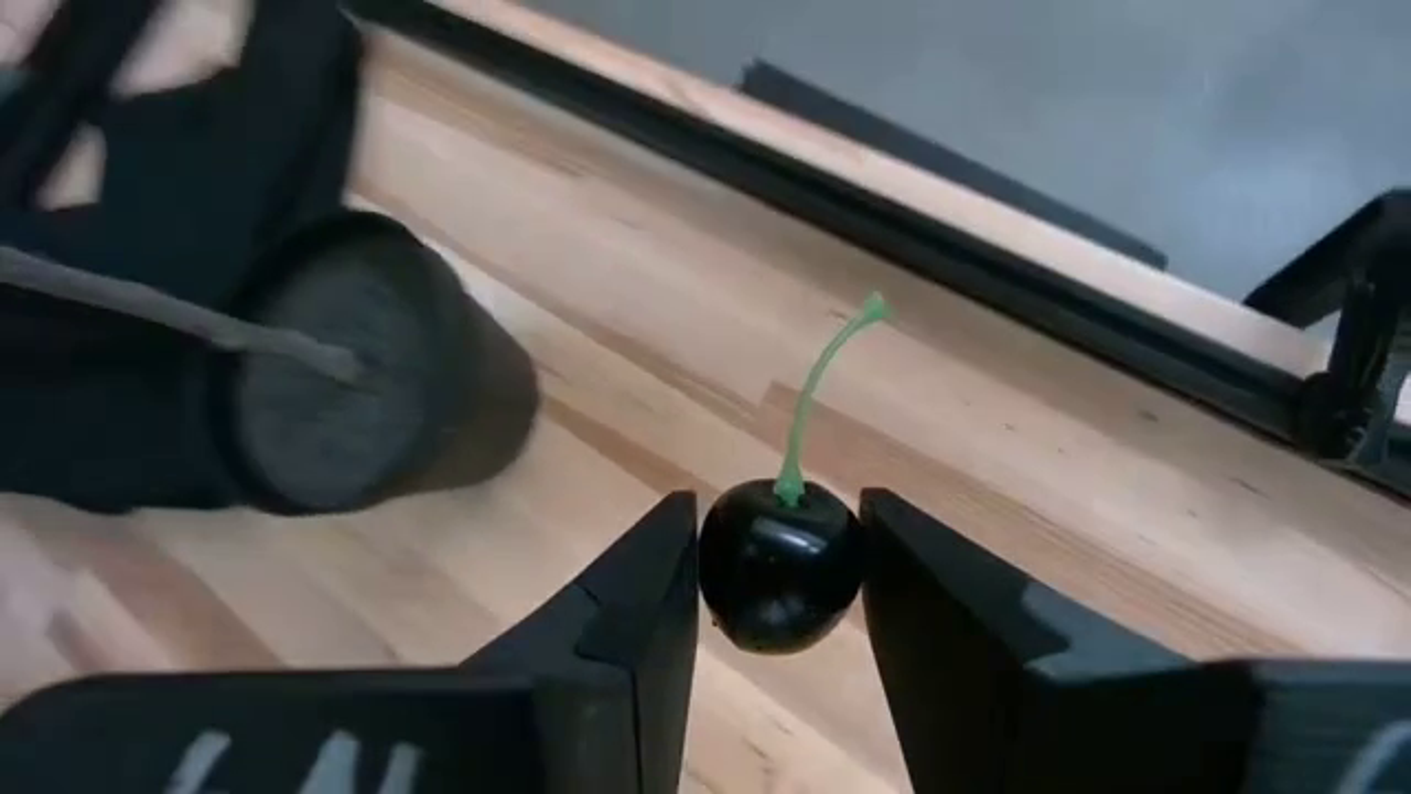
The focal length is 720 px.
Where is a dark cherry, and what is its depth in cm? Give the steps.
Pixel: (781, 552)
Opposite edges: (781, 501), (781, 653)
Size in pixels = 653 - 501 = 152 px
Real size: about 2.1 cm
Distance = focal length * real size / size in pixels = 720 * 2.1 / 152 = 9.9 cm
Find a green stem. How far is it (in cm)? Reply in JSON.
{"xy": [790, 486], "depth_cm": 10.0}
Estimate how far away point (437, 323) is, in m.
0.27
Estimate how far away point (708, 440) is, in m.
0.32
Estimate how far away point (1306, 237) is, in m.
0.28
